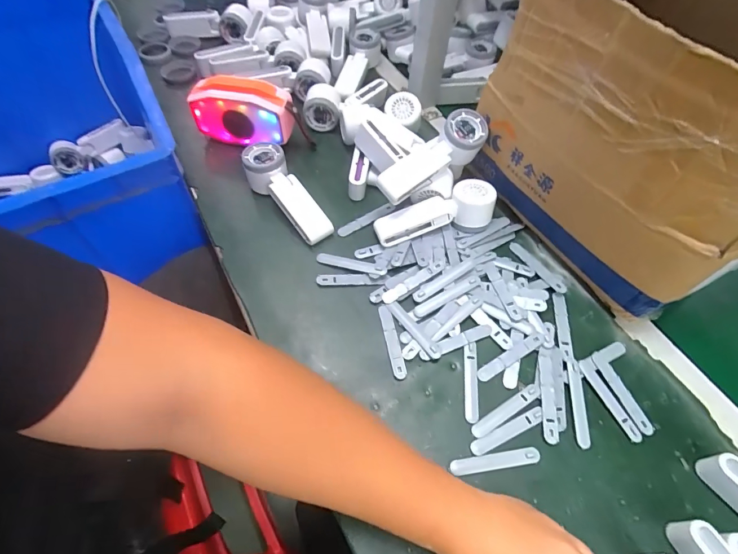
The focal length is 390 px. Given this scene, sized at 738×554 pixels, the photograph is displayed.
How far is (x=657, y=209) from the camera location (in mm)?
384

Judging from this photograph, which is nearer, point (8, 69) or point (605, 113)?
point (605, 113)

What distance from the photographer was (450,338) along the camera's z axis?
0.47 m

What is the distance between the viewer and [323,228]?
20.76 inches

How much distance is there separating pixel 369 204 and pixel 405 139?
11.6 centimetres

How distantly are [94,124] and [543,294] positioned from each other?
92.6cm

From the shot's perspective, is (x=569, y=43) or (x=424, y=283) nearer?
(x=569, y=43)

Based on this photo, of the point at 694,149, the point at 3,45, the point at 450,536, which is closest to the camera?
the point at 450,536

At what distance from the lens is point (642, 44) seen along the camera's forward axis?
32.7cm

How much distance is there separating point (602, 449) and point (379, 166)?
0.44 meters

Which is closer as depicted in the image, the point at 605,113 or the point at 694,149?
the point at 694,149

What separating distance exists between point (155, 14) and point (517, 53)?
29.76 inches

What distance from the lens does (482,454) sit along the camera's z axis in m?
0.41

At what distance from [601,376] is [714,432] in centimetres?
11.8

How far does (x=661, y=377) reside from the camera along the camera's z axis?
45.6 centimetres

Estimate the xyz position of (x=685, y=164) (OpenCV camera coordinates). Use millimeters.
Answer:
(274, -98, 342)

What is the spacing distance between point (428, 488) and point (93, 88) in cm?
91.4

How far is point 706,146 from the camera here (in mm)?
324

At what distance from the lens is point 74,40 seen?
0.70 metres

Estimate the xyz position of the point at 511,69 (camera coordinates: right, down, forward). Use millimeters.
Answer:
(168, -246, 466)

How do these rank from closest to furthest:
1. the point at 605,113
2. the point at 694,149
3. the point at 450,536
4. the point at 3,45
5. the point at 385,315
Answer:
the point at 450,536
the point at 694,149
the point at 605,113
the point at 385,315
the point at 3,45

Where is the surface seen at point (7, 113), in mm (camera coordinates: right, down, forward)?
(-772, -349, 840)

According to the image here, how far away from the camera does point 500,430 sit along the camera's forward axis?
42.3 centimetres
